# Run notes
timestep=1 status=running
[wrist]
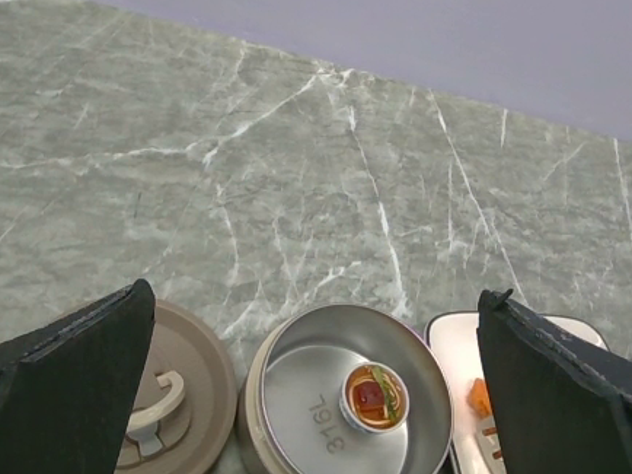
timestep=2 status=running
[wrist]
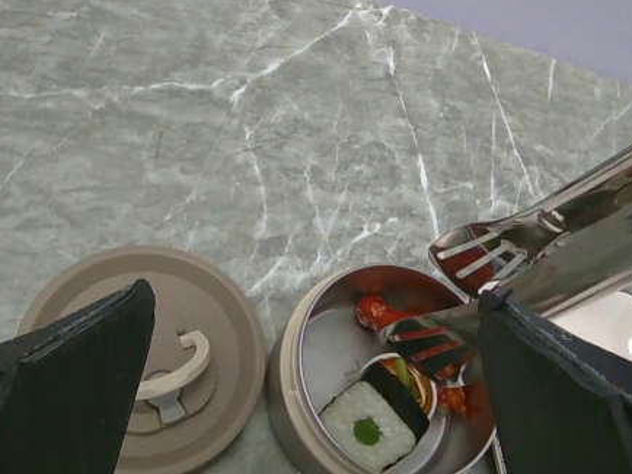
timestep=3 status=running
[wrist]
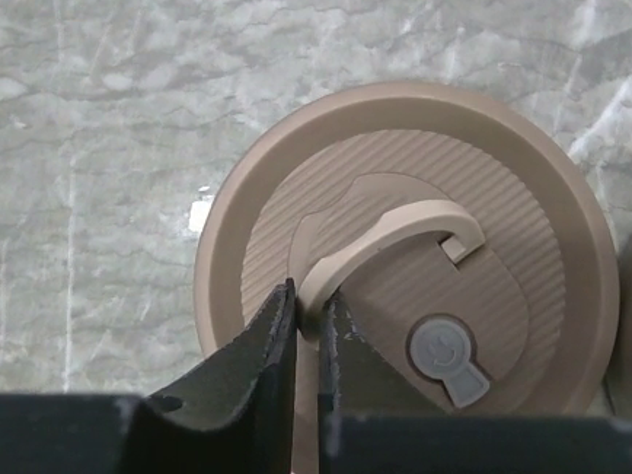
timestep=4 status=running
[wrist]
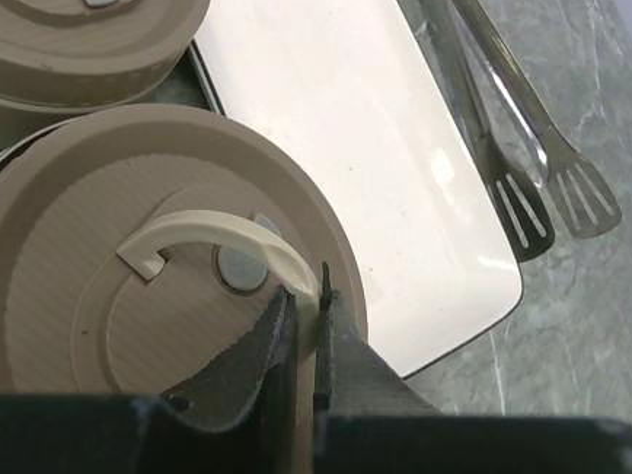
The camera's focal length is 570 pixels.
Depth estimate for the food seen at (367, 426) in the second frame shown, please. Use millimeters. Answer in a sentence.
Judging by eye, the food seen at (367, 426) in the second frame shown is 270 millimeters from the camera.
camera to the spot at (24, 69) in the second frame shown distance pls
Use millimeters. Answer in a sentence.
Measured from the camera, the spot at (24, 69) in the second frame shown is 348 millimeters away.
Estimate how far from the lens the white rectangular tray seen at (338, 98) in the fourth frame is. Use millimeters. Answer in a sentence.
The picture puts the white rectangular tray seen at (338, 98) in the fourth frame at a depth of 311 millimeters.
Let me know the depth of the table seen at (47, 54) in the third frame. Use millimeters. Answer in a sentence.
Looking through the camera, the table seen at (47, 54) in the third frame is about 191 millimeters away.
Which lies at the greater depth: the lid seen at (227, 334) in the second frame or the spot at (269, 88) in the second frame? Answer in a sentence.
Between the lid seen at (227, 334) in the second frame and the spot at (269, 88) in the second frame, the greater distance from the camera belongs to the spot at (269, 88) in the second frame.
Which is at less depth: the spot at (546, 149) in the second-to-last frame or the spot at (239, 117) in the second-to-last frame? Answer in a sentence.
Of the spot at (546, 149) in the second-to-last frame and the spot at (239, 117) in the second-to-last frame, the camera is closer to the spot at (546, 149) in the second-to-last frame.
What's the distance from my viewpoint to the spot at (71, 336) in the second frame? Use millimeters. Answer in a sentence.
Judging by eye, the spot at (71, 336) in the second frame is 109 millimeters from the camera.
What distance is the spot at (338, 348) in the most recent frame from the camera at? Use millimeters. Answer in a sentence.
The range from the camera to the spot at (338, 348) in the most recent frame is 101 millimeters.
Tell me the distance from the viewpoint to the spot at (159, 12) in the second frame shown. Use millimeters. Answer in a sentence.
In camera coordinates, the spot at (159, 12) in the second frame shown has a depth of 407 millimeters.
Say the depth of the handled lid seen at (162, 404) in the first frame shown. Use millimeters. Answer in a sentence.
The distance between the camera and the handled lid seen at (162, 404) in the first frame shown comes out to 281 millimeters.
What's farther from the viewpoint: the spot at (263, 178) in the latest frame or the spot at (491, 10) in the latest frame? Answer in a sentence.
Looking at the spot at (263, 178) in the latest frame and the spot at (491, 10) in the latest frame, the one further back is the spot at (491, 10) in the latest frame.
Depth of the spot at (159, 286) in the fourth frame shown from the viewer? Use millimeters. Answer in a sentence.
The distance between the lens and the spot at (159, 286) in the fourth frame shown is 144 millimeters.
